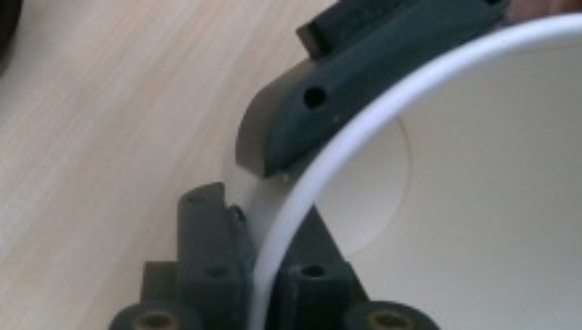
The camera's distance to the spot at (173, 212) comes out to 203 mm.
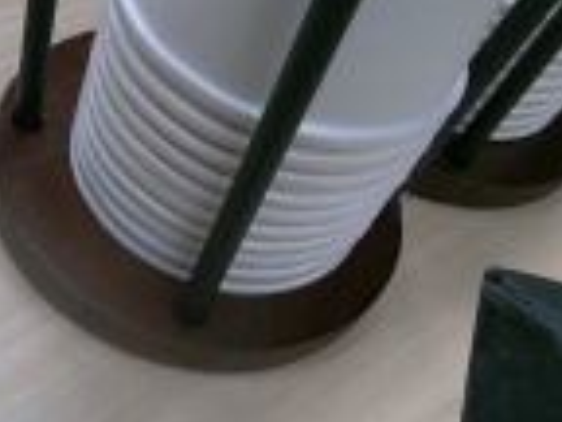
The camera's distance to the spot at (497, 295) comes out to 101 mm.
